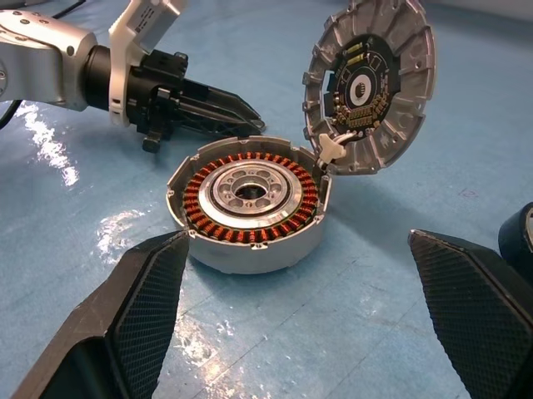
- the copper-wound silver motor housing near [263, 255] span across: 8.9 cm
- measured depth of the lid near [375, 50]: 16.5 cm
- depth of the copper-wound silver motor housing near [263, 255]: 16.6 cm
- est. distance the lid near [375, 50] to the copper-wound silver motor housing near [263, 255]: 11.9 cm
